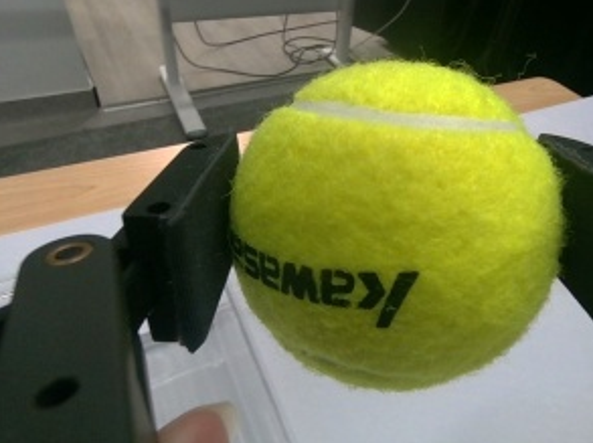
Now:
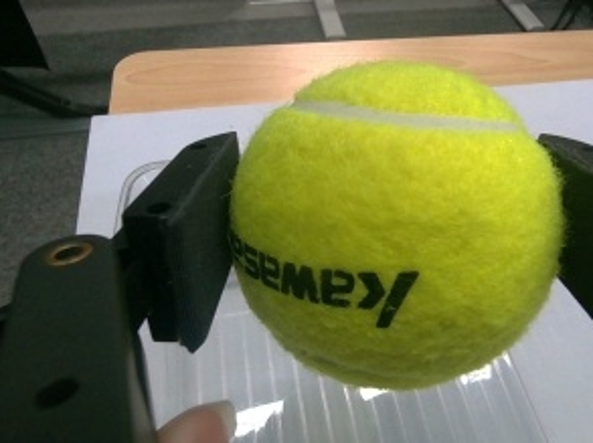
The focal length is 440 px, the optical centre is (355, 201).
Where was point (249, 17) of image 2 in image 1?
[104, 124]
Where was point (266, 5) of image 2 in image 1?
[121, 110]
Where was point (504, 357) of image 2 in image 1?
[243, 418]
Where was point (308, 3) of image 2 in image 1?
[166, 103]
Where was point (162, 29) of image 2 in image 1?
[5, 148]
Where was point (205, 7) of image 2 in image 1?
[54, 120]
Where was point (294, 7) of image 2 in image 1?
[151, 108]
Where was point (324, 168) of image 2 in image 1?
moved
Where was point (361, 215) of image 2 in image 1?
moved
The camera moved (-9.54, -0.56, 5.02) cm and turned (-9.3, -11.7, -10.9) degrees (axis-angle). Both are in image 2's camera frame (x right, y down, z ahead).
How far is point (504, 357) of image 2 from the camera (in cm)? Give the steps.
Match in image 1: (243, 418)
Lens distortion: small
Corrected for the turn = (243, 418) rotated by (9.3, 11.7, 10.9) degrees = (310, 315)
Disparity in x = 310 - 504 = -194 px
Pixels from centre = 310 - 355 = -45 px
Depth = (focal length × move right - pixels from centre × move ahead) / disparity = (440 × (-9.54) - (-45) × 5.02) / (-194) = (-4197.6 - (-225.9)) / (-194) = -3971.7 / (-194) = 20.5 cm
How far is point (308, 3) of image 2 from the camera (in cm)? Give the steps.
Match in image 1: (166, 103)
Lens distortion: small
Corrected for the turn = (166, 103) rotated by (9.3, 11.7, 10.9) degrees = (285, 7)
Disparity in x = 285 - 308 = -23 px
Pixels from centre = 285 - 355 = -70 px
Depth = (focal length × move right - pixels from centre × move ahead) / disparity = (440 × (-9.54) - (-70) × 5.02) / (-23) = (-4197.6 - (-351.4)) / (-23) = -3846.2 / (-23) = 167.2 cm
